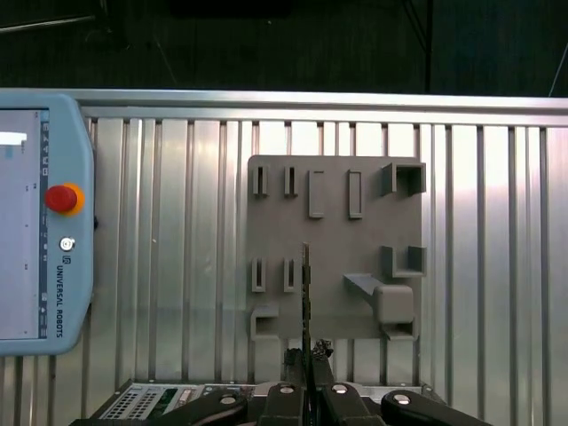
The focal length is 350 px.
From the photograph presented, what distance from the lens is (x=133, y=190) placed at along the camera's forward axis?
423 millimetres

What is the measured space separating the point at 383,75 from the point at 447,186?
0.945m

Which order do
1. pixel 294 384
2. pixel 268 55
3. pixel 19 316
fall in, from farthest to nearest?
pixel 268 55
pixel 19 316
pixel 294 384

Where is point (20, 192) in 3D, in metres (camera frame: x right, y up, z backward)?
(-0.296, 0.029, -0.393)

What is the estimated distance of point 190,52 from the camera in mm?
1241

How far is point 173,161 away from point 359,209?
0.230 meters

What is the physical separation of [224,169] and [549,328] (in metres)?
0.440

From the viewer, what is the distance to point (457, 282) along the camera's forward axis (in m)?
0.423

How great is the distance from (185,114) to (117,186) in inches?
4.76

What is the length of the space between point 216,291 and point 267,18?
1.151 meters

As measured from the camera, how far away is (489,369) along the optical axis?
16.53 inches

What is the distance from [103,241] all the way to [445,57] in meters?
1.309

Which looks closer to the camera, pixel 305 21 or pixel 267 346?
pixel 267 346

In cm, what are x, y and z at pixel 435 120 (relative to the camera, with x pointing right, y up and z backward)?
(18.8, 12.0, -43.1)

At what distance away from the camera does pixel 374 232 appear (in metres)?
0.418

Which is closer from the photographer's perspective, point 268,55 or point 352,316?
point 352,316

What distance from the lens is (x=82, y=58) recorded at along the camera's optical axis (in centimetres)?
124.1

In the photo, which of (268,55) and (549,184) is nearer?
(549,184)

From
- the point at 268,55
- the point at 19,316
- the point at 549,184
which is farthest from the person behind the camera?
the point at 268,55

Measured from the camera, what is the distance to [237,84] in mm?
1234

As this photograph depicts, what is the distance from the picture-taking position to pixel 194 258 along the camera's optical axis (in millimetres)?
422

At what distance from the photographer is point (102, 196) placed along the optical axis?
422 mm

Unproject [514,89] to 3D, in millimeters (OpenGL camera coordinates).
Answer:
(836, 465, -1256)
